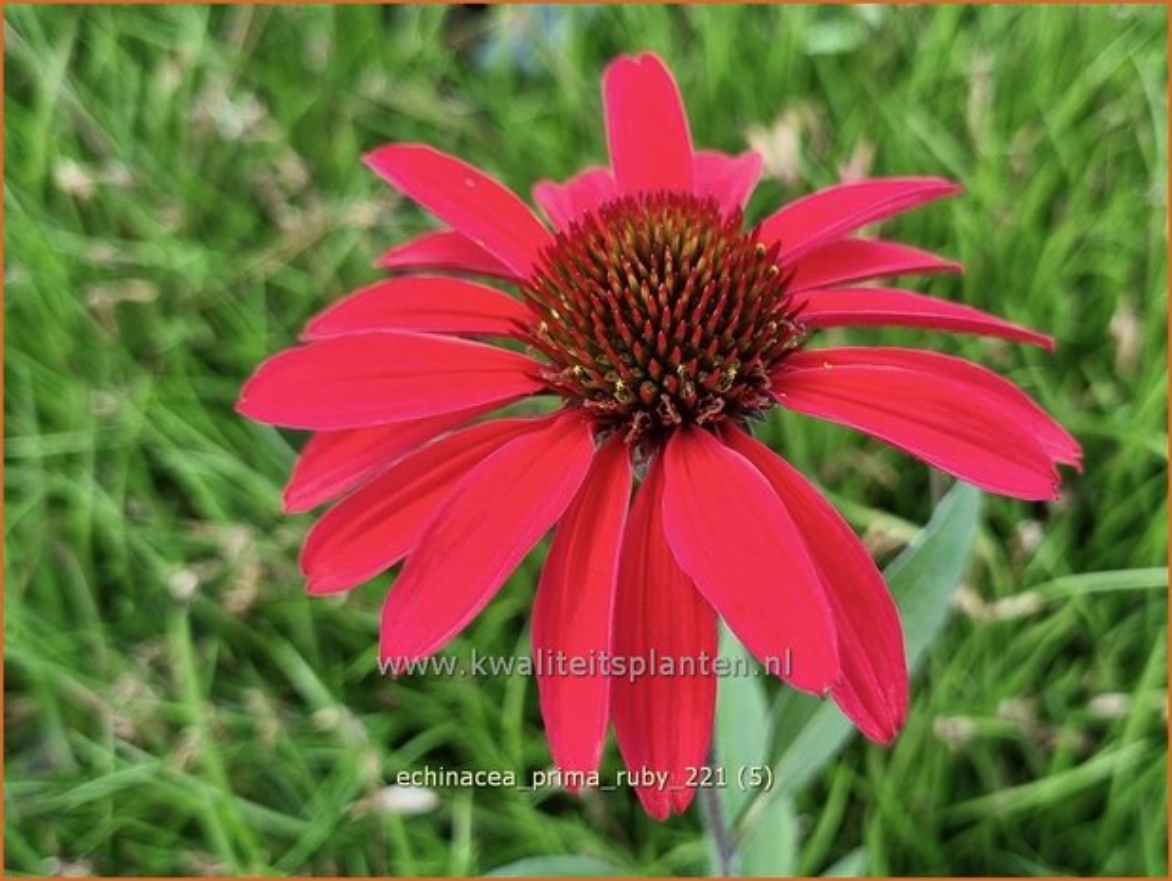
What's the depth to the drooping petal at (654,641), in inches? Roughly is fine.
8 inches
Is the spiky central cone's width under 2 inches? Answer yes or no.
Yes
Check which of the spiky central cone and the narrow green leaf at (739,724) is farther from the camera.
The narrow green leaf
